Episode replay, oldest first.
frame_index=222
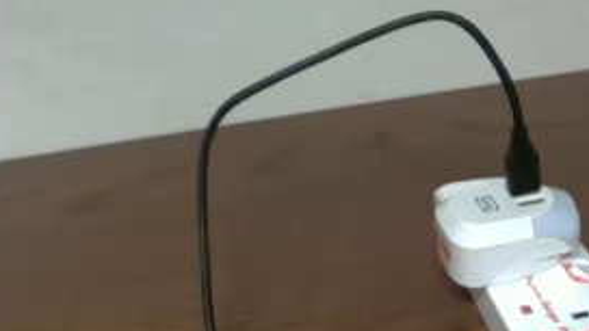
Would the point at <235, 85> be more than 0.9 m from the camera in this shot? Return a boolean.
False
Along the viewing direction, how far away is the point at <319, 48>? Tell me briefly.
Somewhere near 0.592 m.
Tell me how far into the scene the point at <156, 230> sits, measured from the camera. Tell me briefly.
0.478 m or so.
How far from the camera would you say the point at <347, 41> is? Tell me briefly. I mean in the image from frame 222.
Its depth is about 0.582 m.
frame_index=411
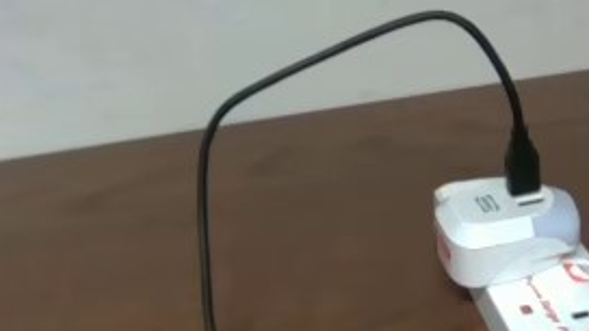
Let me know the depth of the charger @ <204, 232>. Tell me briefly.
Roughly 0.447 m.
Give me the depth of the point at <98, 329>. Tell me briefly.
It's about 0.391 m away.
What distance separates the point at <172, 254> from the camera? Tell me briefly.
It's 0.450 m away.
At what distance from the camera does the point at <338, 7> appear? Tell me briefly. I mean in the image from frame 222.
About 0.578 m.
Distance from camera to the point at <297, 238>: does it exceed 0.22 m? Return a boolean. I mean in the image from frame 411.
True
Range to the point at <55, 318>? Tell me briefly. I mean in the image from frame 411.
The depth is 0.407 m.
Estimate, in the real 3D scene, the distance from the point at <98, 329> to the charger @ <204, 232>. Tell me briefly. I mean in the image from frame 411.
Straight line: 0.090 m.
